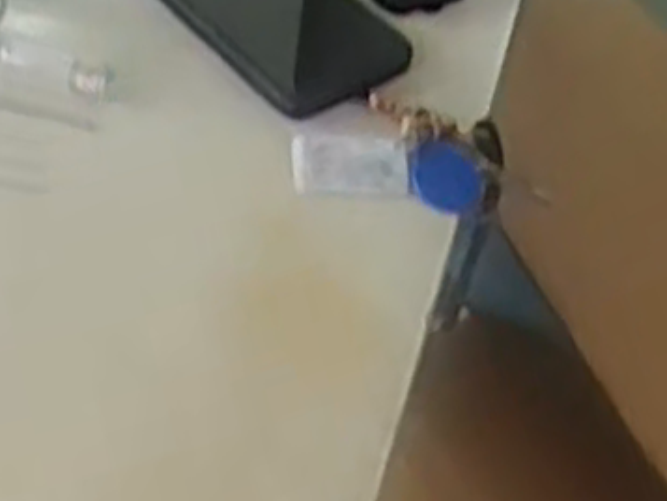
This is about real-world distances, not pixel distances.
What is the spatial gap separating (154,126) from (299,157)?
0.215 feet

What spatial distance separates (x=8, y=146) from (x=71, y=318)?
9.2cm

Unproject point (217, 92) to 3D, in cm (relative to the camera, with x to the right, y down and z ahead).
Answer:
(-5.2, -7.1, 59.9)

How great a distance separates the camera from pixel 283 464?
0.476 meters

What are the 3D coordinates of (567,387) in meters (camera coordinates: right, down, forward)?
(0.156, 0.092, 0.904)

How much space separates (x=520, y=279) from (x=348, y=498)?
473 millimetres

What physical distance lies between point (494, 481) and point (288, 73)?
0.422m

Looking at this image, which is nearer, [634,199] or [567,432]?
[567,432]

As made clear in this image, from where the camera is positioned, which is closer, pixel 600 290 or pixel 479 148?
pixel 479 148

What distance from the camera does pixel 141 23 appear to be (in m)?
0.625

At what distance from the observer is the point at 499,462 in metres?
0.927

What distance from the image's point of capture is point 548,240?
3.875 ft

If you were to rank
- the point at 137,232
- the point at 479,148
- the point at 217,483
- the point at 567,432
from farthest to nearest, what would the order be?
the point at 567,432, the point at 479,148, the point at 137,232, the point at 217,483

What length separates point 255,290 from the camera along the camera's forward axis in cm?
52.2

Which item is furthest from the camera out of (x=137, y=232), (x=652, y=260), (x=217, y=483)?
(x=652, y=260)

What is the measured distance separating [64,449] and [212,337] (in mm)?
73

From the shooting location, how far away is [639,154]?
1.130 m

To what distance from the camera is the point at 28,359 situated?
1.624ft

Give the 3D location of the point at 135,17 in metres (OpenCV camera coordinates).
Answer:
(-0.093, -0.109, 0.628)

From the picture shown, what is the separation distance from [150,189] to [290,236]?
6.3 cm

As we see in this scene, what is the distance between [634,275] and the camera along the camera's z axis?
3.761 feet

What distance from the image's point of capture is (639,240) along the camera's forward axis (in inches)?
44.93

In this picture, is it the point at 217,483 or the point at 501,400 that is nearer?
the point at 217,483
